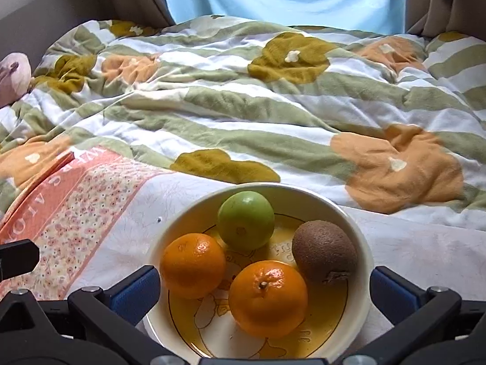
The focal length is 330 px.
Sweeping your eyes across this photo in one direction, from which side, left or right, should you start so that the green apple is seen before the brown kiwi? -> left
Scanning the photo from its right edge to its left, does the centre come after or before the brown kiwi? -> after
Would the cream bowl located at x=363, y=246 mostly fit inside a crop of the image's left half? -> no
